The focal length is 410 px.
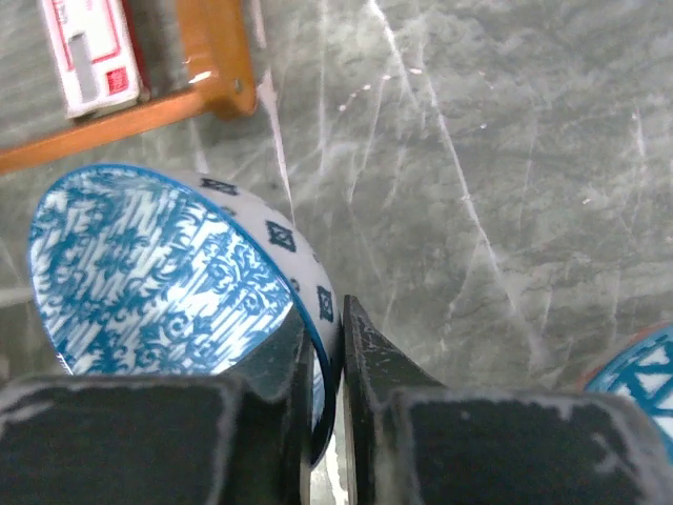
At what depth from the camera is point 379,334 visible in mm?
111

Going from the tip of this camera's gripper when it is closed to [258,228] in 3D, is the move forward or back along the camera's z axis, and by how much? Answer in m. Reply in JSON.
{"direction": "back", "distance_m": 0.042}

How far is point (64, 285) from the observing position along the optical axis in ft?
0.486

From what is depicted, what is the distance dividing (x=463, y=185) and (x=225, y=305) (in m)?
0.105

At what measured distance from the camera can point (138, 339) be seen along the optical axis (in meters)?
0.160

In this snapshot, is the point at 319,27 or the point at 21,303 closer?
the point at 319,27

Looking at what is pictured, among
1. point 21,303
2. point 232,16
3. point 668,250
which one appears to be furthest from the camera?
point 21,303

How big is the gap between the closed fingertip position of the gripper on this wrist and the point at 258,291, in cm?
3.0

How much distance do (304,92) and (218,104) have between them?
4.0 centimetres

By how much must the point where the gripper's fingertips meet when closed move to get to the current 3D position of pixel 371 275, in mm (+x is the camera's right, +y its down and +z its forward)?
(14, -10, 26)

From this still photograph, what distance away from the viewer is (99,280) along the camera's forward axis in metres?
0.152

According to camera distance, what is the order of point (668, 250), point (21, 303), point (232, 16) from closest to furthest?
point (668, 250) → point (232, 16) → point (21, 303)

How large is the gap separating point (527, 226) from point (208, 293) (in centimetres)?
12.6

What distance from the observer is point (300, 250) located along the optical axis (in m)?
0.118

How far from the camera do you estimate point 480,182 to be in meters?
0.164

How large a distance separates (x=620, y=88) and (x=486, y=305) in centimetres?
9.5

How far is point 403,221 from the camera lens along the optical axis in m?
0.172

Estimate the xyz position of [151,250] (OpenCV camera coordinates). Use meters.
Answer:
(-0.068, -0.002, 0.151)

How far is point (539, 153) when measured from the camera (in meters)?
0.159

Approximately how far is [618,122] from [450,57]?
0.068 meters

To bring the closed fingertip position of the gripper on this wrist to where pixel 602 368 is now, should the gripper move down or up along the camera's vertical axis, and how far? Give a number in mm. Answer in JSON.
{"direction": "down", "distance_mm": 20}

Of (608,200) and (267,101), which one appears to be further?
(267,101)

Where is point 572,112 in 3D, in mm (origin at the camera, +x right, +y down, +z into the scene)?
(91, -55, 156)

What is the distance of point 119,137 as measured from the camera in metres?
0.172

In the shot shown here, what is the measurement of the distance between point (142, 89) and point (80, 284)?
86 millimetres

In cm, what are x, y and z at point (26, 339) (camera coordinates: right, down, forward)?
(-16.7, 4.5, 21.9)
